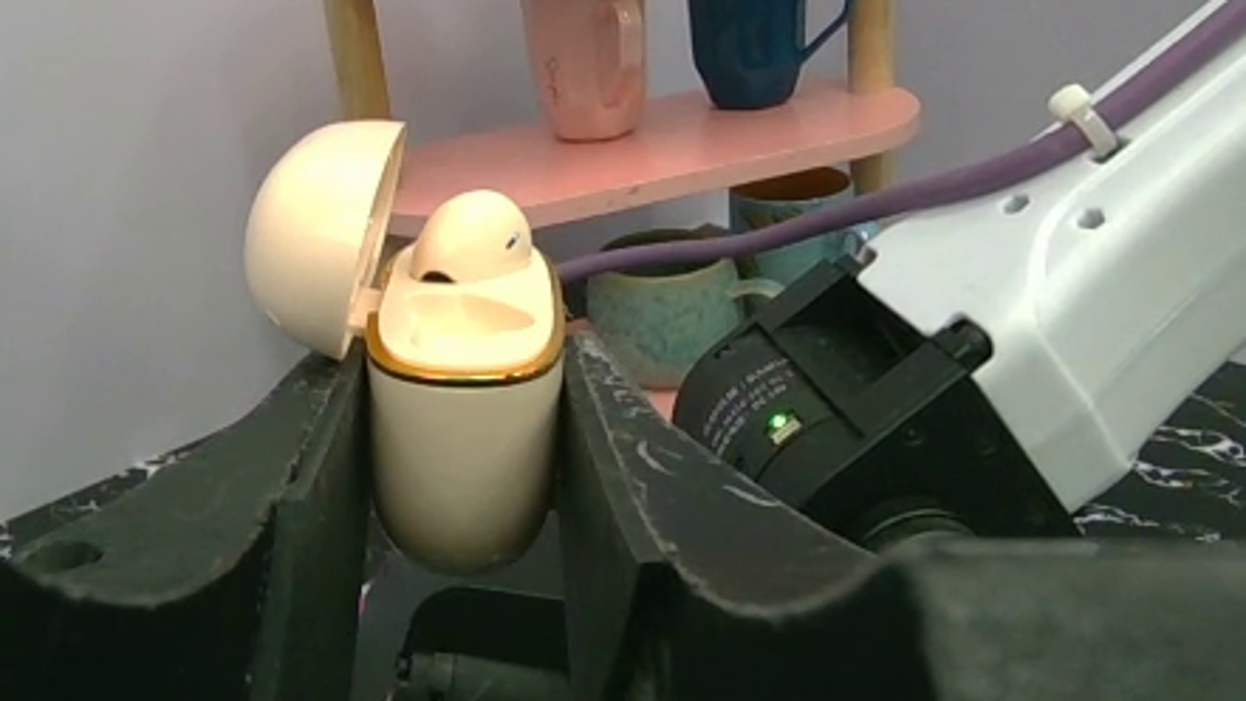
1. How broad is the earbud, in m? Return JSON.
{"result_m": 0.014}
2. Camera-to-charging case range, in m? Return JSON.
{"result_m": 0.117}
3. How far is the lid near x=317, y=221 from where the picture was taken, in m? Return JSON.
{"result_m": 0.124}
